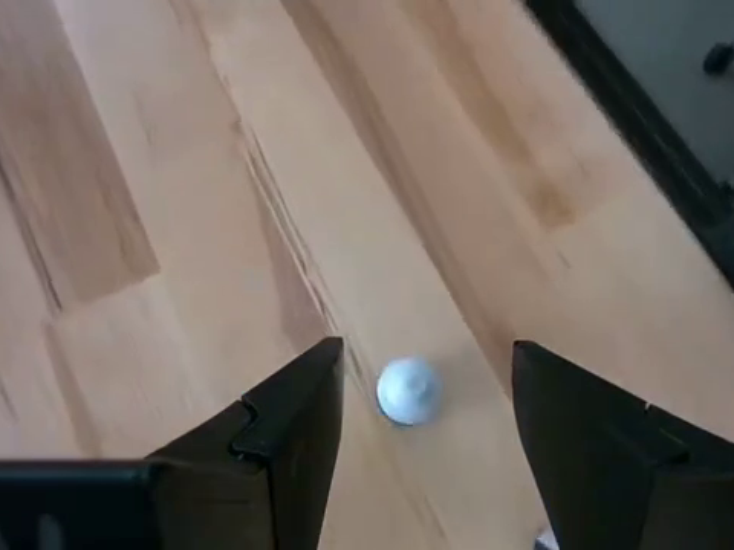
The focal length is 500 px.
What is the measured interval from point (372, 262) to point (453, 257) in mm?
30

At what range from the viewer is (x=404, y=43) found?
210 mm

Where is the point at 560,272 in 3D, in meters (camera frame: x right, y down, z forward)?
(0.070, -0.001, 0.177)

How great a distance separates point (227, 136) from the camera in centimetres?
19.7

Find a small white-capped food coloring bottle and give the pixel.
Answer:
[407, 388]

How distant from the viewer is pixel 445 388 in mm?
165

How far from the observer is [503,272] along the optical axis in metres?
0.177

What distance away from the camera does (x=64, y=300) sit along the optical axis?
0.178 meters

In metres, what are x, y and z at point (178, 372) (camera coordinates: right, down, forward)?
(-0.063, 0.033, 0.170)

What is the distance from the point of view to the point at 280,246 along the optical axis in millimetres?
183

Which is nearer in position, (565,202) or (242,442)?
(242,442)

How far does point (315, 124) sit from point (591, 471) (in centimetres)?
16.3

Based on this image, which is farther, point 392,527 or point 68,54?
point 68,54

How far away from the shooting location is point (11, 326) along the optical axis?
176 millimetres

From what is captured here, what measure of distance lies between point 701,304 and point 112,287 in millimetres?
211

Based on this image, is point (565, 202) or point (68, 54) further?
point (68, 54)

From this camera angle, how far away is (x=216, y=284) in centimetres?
17.9

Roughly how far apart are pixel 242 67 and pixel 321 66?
3.3 centimetres
